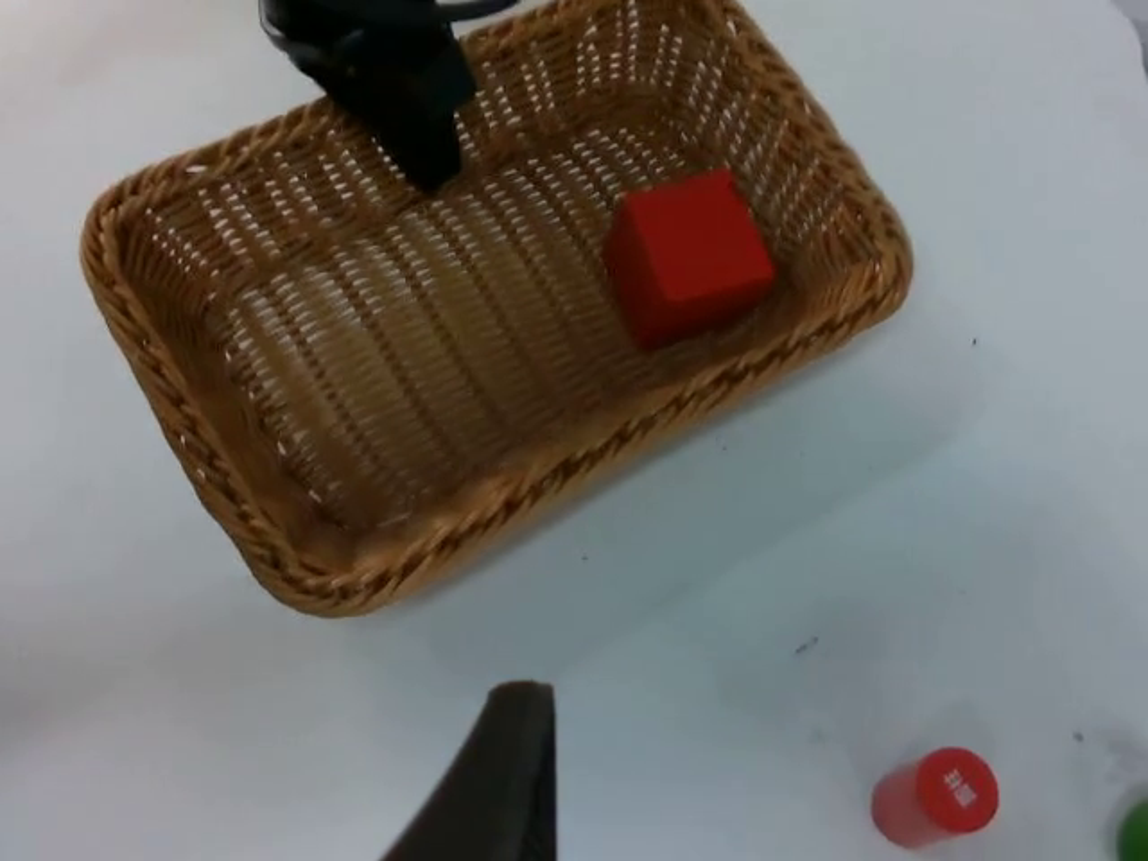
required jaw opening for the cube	7.0 cm
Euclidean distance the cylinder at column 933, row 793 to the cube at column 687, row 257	22.7 cm
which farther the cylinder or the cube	The cube
